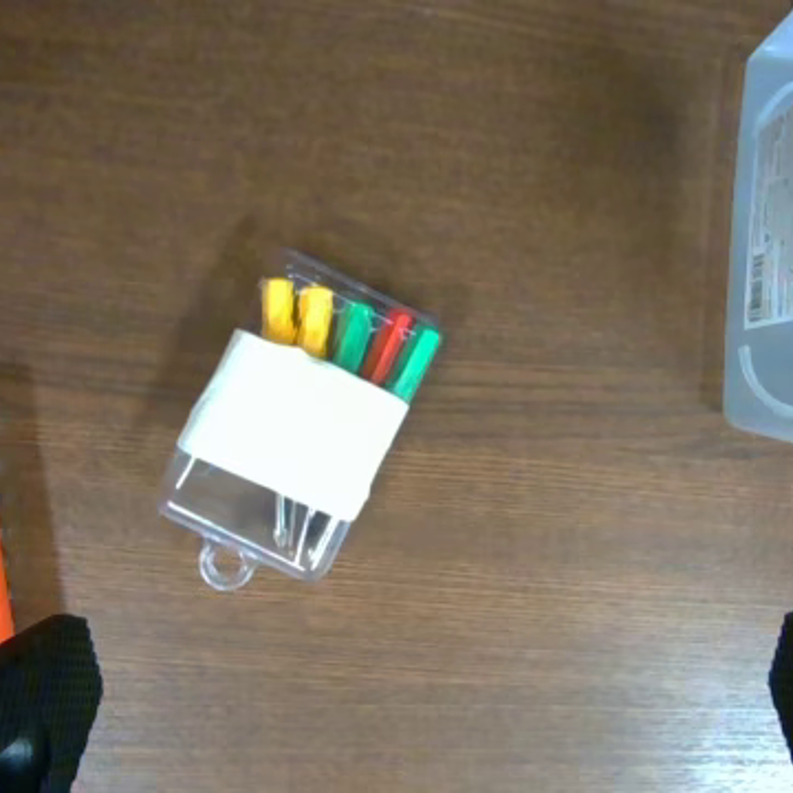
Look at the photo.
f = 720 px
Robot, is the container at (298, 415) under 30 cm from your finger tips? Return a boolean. true
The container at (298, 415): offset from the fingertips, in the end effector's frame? left by 5.1 cm / down by 4.8 cm / forward by 16.0 cm
